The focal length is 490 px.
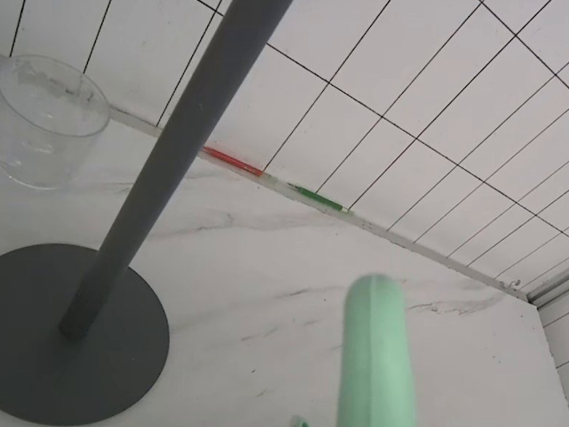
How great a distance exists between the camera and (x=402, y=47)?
52.7 cm

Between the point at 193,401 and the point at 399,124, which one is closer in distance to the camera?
the point at 193,401

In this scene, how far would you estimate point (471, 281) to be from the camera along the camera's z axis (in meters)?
0.746

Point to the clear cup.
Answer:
[48,131]

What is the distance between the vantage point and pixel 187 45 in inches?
21.08

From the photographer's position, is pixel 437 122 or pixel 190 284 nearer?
pixel 190 284

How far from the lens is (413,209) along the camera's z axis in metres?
0.693

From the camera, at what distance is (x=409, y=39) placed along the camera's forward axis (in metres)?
0.520

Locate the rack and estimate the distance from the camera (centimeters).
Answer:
(19,367), 35.9 centimeters

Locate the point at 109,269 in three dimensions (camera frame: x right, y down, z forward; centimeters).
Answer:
(-10.7, 3.6, 33.5)

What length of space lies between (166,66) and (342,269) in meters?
0.278

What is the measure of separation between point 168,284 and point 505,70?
16.38 inches

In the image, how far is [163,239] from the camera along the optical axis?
0.483m

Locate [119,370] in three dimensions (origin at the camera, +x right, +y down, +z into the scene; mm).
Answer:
(-120, 114, 390)

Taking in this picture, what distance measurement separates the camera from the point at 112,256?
1.074ft

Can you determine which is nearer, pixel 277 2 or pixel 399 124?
pixel 277 2

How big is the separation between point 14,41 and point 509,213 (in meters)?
0.624

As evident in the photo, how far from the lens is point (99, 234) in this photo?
1.486ft

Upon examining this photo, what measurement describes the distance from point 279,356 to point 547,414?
479mm
